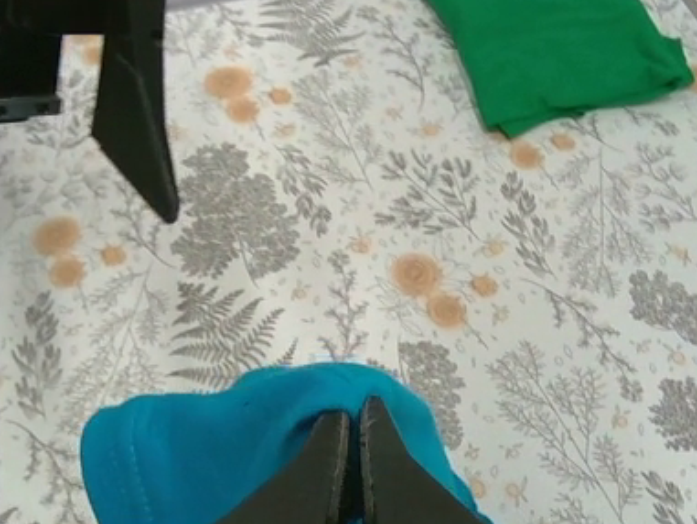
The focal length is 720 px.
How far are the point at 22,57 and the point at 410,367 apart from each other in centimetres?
32.6

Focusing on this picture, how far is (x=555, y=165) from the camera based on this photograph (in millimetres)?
637

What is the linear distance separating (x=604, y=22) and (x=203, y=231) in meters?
0.431

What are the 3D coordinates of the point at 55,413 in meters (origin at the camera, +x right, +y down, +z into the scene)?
(-0.215, 0.111, 0.522)

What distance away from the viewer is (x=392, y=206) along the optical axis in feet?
2.028

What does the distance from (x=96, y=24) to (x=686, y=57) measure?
587mm

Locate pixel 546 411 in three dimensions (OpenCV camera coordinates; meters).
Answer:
(0.143, 0.108, 0.510)

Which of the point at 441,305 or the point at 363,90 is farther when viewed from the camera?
the point at 363,90

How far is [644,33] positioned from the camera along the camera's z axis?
0.693 metres

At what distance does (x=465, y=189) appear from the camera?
0.626 meters

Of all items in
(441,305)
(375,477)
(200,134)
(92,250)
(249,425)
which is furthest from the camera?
(200,134)

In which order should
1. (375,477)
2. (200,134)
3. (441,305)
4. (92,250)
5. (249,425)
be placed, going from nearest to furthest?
(375,477), (249,425), (441,305), (92,250), (200,134)

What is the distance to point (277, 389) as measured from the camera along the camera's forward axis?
0.516 ft

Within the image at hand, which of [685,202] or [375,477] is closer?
[375,477]

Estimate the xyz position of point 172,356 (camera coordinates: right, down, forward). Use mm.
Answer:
(-133, 72, 545)

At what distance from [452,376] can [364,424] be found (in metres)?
0.414

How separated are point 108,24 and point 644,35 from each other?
21.30 inches

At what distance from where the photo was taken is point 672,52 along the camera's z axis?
686 millimetres

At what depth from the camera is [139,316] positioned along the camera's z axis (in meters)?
0.566

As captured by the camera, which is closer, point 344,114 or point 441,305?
point 441,305

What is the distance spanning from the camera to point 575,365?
0.530 metres

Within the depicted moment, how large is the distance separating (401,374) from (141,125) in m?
0.279

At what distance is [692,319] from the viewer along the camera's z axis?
54.7 centimetres
